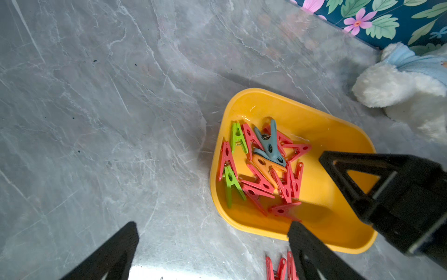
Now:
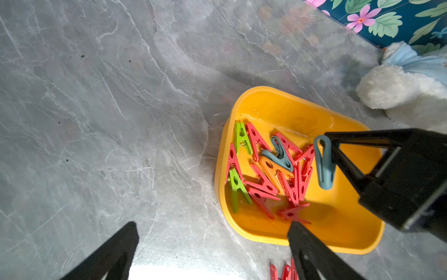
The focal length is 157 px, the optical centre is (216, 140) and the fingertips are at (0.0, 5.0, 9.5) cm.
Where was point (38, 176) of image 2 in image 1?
[53, 164]
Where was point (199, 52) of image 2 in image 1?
[198, 56]
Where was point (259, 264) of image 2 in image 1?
[255, 255]
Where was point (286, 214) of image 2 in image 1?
[276, 210]
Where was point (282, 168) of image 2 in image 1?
[274, 164]
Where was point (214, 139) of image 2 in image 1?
[211, 135]
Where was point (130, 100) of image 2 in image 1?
[135, 99]
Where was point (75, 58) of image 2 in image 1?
[89, 62]
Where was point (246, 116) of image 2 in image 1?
[242, 117]
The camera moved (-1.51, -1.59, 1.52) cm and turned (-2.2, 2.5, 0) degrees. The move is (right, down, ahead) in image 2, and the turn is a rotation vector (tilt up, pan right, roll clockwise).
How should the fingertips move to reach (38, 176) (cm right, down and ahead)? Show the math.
Same point in image 1: (53, 164)
Lens distortion: small
With the camera's turn undone = (53, 164) rotated by (2.2, -2.5, 0) degrees = (39, 159)
Disparity in y = 159 - 176 = -17 px
Pixels from centre = 159 - 140 = 19 px
Depth = (focal length * move down - pixels from centre * move ahead) / disparity = (157 * (-1.59) - 19 * 1.52) / (-17) = (-249.63 - 28.88) / (-17) = -278.51 / (-17) = 16.4 cm
Right of the camera ~ -18.8 cm
Down from the camera ~ 3.5 cm
Offset = (right, down, depth) - fingertips = (-18.8, 3.5, 16.4) - (0.0, 5.0, 9.5) = (-18.8, -1.5, 6.9) cm
Between the fingers? no
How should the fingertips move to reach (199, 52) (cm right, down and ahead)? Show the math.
Same point in image 1: (198, 56)
Lens distortion: small
With the camera's turn undone = (198, 56) rotated by (2.2, -2.5, 0) degrees = (191, 48)
Disparity in x = 191 - 199 = -8 px, too small to triangulate
Depth ~ 24.9 cm
Right of the camera ~ -2.8 cm
Down from the camera ~ -13.0 cm
Offset = (right, down, depth) - fingertips = (-2.8, -13.0, 24.9) - (0.0, 5.0, 9.5) = (-2.8, -18.0, 15.4) cm
Between the fingers? no
